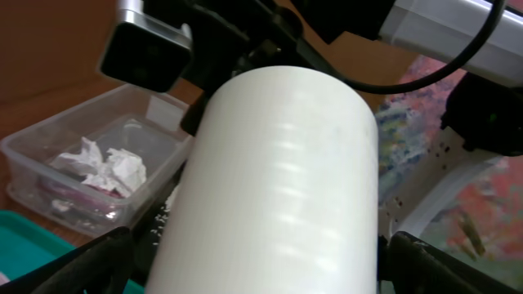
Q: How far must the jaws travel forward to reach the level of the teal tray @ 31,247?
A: The teal tray @ 31,247 is 0.185 meters ahead.
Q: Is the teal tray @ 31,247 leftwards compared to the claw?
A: yes
